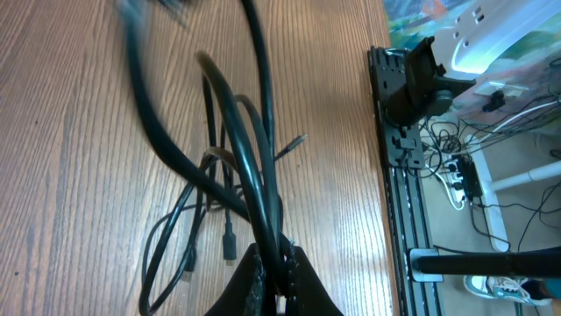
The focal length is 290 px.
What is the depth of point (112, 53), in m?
0.442
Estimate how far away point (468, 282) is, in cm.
115.5
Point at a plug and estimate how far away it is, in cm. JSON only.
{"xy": [229, 238], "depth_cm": 38.7}
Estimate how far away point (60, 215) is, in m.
0.351
